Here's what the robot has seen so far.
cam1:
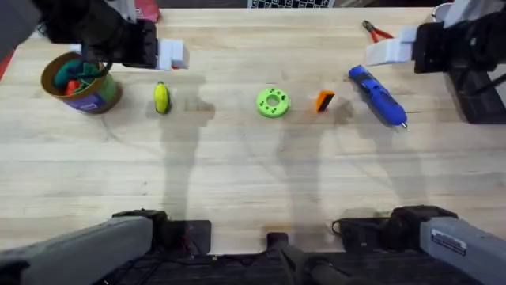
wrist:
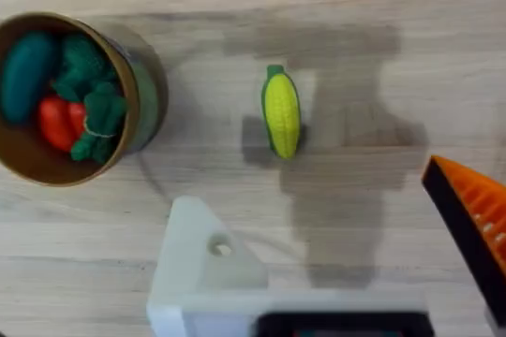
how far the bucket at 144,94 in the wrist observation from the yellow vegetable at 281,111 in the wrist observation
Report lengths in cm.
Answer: 12.9 cm
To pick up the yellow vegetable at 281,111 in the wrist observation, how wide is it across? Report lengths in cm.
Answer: 3.7 cm
